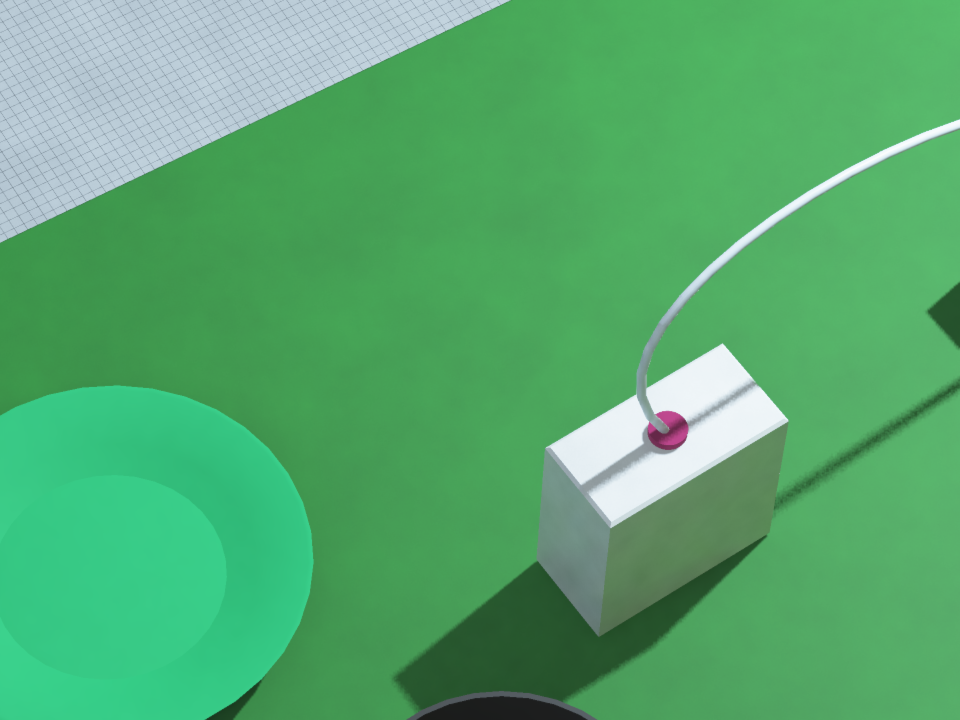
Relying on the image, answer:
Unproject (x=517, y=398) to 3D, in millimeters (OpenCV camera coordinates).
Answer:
(22, 22, 2385)

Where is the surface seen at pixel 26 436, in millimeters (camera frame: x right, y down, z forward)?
(-259, 44, 2344)

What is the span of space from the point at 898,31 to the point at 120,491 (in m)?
0.57

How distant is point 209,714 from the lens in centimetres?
224.5

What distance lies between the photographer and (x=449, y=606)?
2.31 m

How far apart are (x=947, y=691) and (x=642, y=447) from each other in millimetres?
231

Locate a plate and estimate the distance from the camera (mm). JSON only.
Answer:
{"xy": [141, 557], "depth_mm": 2318}

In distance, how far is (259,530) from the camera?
232.0cm

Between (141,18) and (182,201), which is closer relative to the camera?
(182,201)

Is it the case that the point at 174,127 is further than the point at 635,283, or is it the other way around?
the point at 174,127

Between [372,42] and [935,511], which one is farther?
[372,42]

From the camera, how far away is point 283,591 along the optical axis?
2293mm

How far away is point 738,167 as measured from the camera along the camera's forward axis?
2477mm

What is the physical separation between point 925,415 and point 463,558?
11.28 inches

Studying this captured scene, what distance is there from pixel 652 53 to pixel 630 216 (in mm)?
122

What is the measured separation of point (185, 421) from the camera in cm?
235.0

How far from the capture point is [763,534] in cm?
233.6

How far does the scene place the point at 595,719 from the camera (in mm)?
2168
